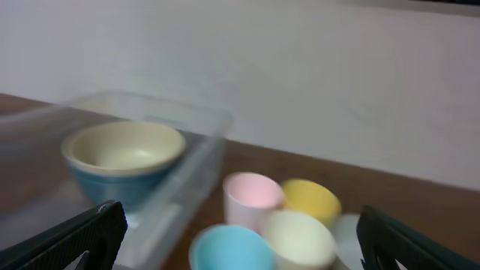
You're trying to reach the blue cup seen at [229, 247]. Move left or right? Hmm, left.
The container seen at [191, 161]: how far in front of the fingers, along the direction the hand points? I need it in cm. 17.0 centimeters.
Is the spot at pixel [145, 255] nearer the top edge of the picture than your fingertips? No.
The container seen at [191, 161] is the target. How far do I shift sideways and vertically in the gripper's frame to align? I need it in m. You'd move 0.054 meters left and 0.074 meters down.
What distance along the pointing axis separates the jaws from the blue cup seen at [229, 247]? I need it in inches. About 4.8 inches.
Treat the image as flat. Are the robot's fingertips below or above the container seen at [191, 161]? The robot's fingertips appear below the container seen at [191, 161] in the image.
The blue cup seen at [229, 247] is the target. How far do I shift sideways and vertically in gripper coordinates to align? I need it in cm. Shift 1.1 centimeters left and 15.8 centimeters down.
